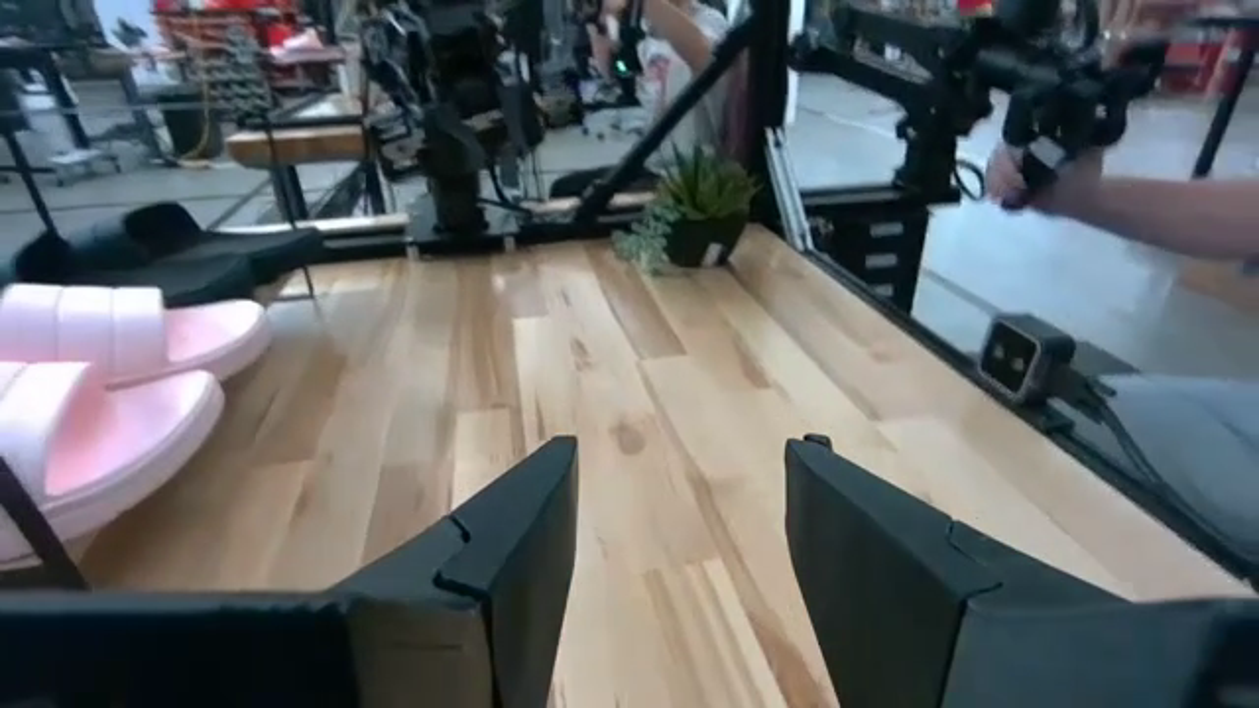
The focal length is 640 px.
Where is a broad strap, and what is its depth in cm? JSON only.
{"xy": [75, 323], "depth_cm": 34.6}
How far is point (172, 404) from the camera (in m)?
0.32
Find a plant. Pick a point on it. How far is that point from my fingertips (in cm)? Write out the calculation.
Where the fingertips would meet: at (692, 470), depth ≈ 11.0 cm
Plant: at (711, 187), depth ≈ 62.4 cm
Forward = object depth - fingertip depth = 62.4 - 11.0 = 51.4 cm
Right of the fingertips ≈ 6.6 cm
Down from the fingertips ≈ -18.7 cm
Distance = sqrt(forward^2 + right^2 + down^2) = sqrt(51.4^2 + 6.6^2 + (-18.7)^2) = 55.1 cm
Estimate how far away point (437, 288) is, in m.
0.66
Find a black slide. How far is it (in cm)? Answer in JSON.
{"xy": [160, 227], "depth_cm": 54.9}
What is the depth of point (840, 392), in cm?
45.8
